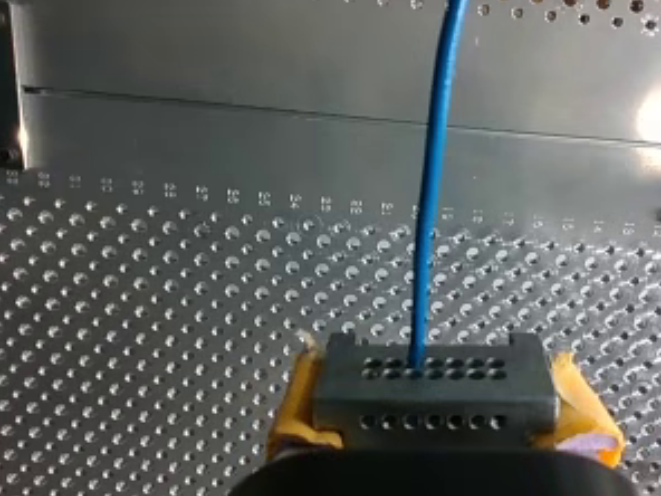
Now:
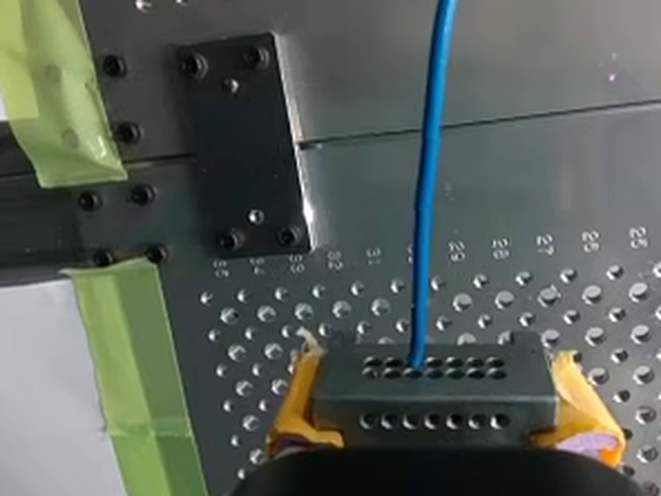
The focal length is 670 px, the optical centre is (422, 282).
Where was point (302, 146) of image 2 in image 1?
[28, 90]
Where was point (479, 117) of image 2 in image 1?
[160, 95]
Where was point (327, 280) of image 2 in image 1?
[36, 193]
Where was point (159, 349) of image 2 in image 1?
out of view
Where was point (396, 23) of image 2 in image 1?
[105, 16]
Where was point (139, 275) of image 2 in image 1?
out of view
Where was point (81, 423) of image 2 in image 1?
out of view
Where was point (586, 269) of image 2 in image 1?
[229, 214]
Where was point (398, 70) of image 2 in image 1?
[104, 49]
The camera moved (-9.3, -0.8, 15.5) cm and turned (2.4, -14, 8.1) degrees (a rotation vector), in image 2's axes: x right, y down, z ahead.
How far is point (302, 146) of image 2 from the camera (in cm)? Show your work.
Same point in image 1: (28, 90)
Lens distortion: small
With the camera's turn undone = (28, 90) rotated by (-2.4, 14, -8.1) degrees = (208, 178)
Parallax in x = 208 − 302 = -94 px
Pixels from centre = 208 − 422 = -214 px
Depth = (focal length × move right − pixels from centre × move ahead) ÷ parallax = (670 × (-9.3) − (-214) × 15.5) ÷ (-94) = (-6231 − (-3317)) ÷ (-94) = -2914 ÷ (-94) = 31.0 cm
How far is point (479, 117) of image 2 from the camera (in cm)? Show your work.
Same point in image 1: (160, 95)
Lens distortion: small
With the camera's turn undone = (160, 95) rotated by (-2.4, 14, -8.1) degrees = (317, 161)
Parallax in x = 317 − 479 = -162 px
Pixels from centre = 317 − 422 = -105 px
Depth = (focal length × move right − pixels from centre × move ahead) ÷ parallax = (670 × (-9.3) − (-105) × 15.5) ÷ (-162) = (-6231 − (-1627.5)) ÷ (-162) = -4603.5 ÷ (-162) = 28.4 cm
